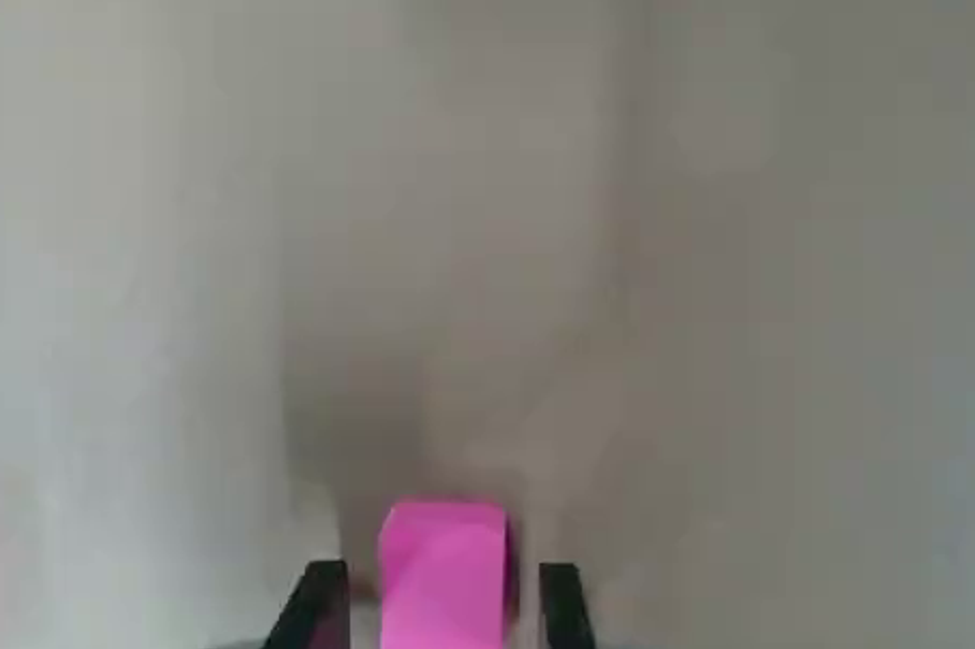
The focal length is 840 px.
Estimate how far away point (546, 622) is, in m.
0.125
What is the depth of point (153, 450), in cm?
16.5
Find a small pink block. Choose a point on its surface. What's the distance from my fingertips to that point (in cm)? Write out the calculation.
Where the fingertips would meet: pixel (445, 604), depth ≈ 15.6 cm
Small pink block: pixel (445, 549), depth ≈ 15.4 cm
Forward = object depth - fingertip depth = 15.4 - 15.6 = -0.2 cm
Right of the fingertips ≈ 0.0 cm
Down from the fingertips ≈ -1.1 cm
Distance = √(forward² + right² + down²) = √((-0.2)² + 0.0² + (-1.1)²) = 1.1 cm
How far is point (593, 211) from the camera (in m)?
0.152
